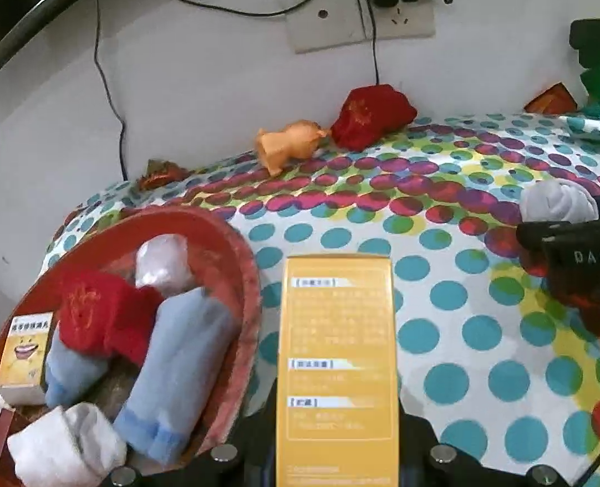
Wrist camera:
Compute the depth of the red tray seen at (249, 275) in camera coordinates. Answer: 200 mm.
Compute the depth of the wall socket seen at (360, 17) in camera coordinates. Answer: 326 mm.
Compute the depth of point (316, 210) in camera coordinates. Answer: 298 mm.
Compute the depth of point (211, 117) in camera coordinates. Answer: 417 mm.
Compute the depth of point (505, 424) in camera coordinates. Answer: 124 mm.
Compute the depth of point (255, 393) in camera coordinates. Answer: 178 mm.
